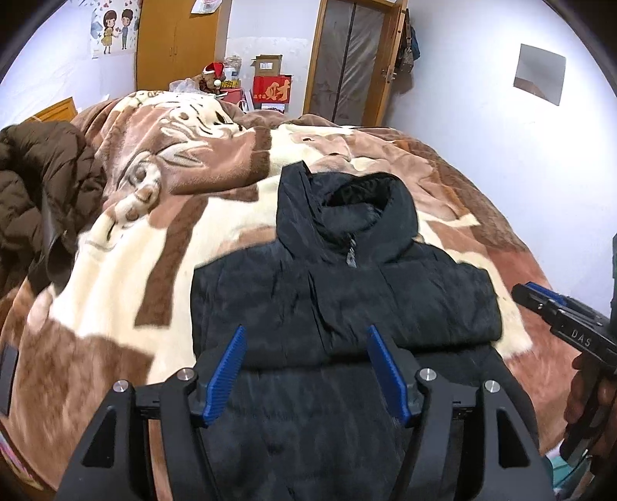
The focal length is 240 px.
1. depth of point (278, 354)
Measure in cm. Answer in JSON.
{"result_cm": 26.4}
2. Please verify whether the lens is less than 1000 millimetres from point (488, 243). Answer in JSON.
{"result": true}
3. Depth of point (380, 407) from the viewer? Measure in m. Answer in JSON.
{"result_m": 0.241}
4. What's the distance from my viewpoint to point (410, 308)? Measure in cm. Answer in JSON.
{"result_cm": 30.7}
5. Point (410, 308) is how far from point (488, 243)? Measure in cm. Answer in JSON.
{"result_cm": 40.8}
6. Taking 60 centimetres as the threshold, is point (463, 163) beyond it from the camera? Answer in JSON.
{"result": true}
